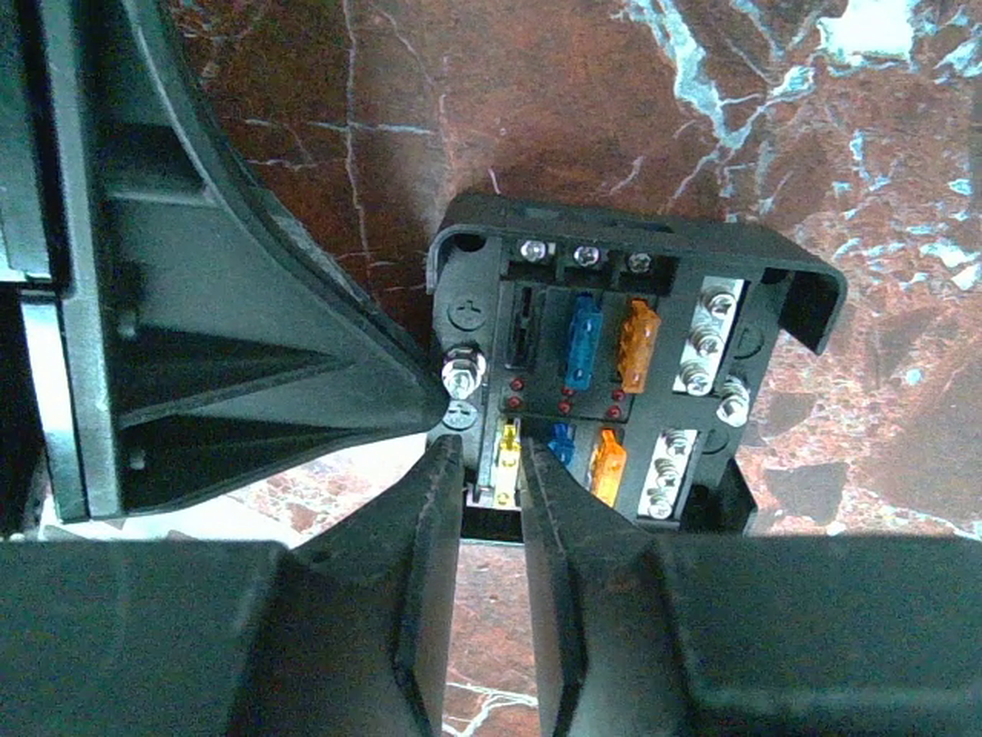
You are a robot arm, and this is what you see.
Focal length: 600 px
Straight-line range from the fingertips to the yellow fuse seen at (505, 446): 0.9 cm.
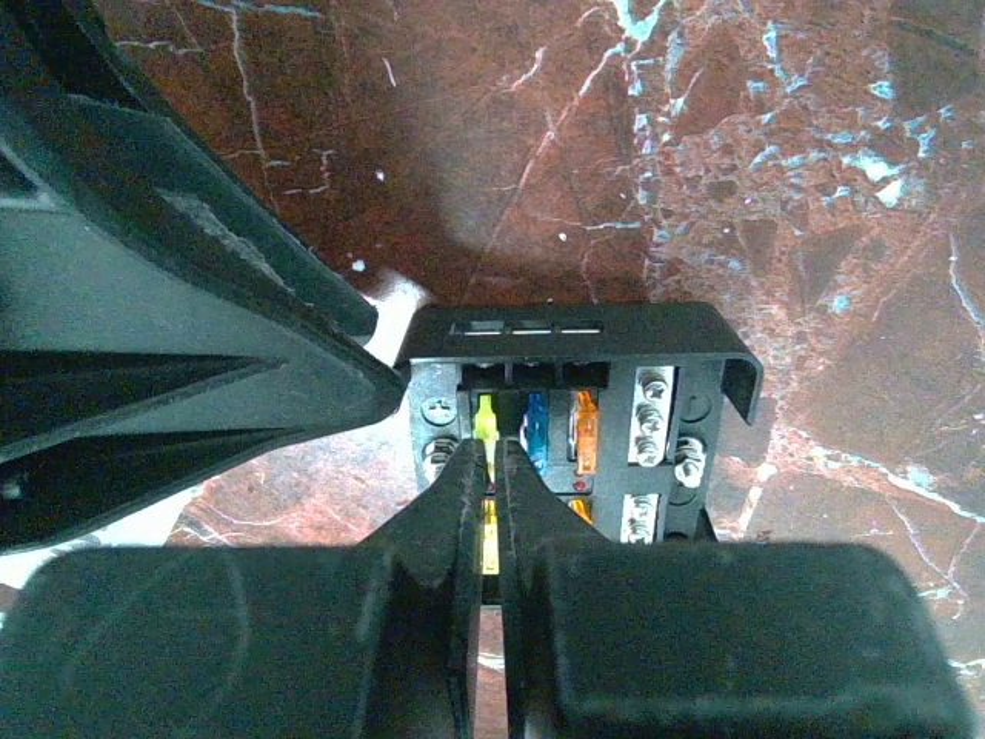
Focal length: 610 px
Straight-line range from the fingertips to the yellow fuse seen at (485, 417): 0.8 cm.
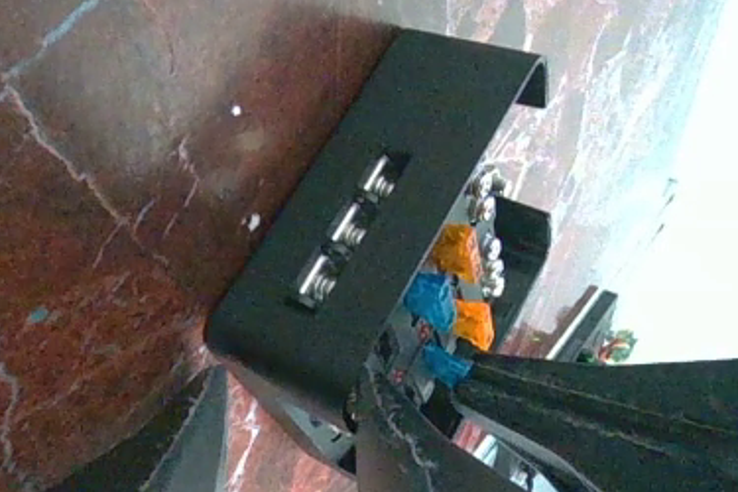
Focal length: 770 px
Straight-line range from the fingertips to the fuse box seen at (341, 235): 3.2 cm.
